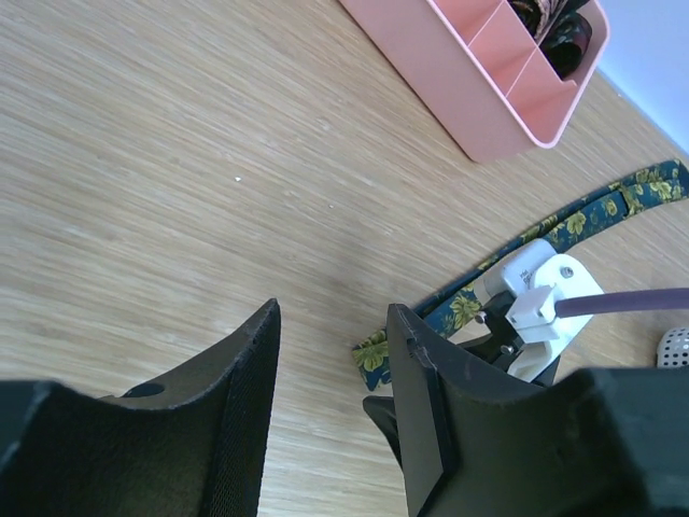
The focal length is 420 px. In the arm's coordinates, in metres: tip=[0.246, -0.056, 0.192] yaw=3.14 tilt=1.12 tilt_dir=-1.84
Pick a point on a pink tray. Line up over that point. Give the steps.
Pink tray: pixel (467, 56)
Spot straight below the gripper: (215, 323)
Offset right in the image ≈ 0.180 m
Offset up in the image ≈ 0.224 m
Image right, in the arm's axes = (cos(yaw), sin(yaw)) = (cos(3.14), sin(3.14)) = (-1.000, 0.002)
Image up, in the arm's axes = (-sin(yaw), cos(yaw)) = (-0.002, -1.000)
Move = offset right × image right + offset up × image up = 0.180 × (-1.000, 0.002) + 0.224 × (-0.002, -1.000) = (-0.180, -0.224) m
Goal = tip + move = (0.246, -0.056) + (-0.180, -0.224) = (0.066, -0.280) m
Length of the move = √((-0.180)² + (-0.224)²) = 0.287 m
Already lined up (within 0.02 m)? 0.287 ≥ 0.02, so no
